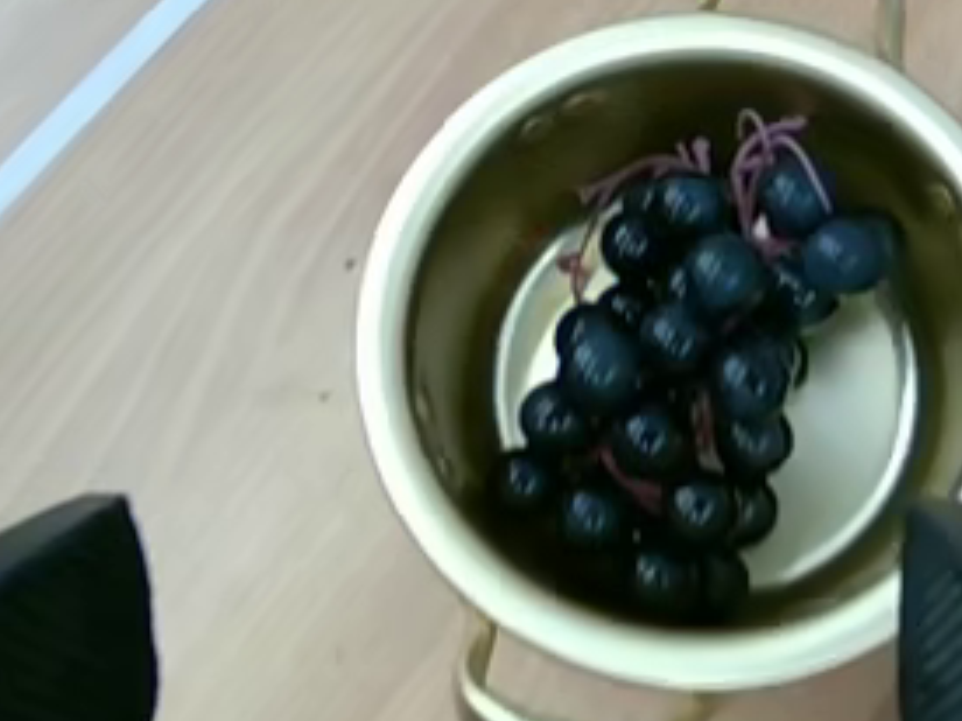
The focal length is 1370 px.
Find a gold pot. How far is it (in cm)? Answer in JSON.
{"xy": [921, 397], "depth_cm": 37.8}
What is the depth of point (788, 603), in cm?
35.8
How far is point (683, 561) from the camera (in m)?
0.343
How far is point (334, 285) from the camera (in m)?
0.408
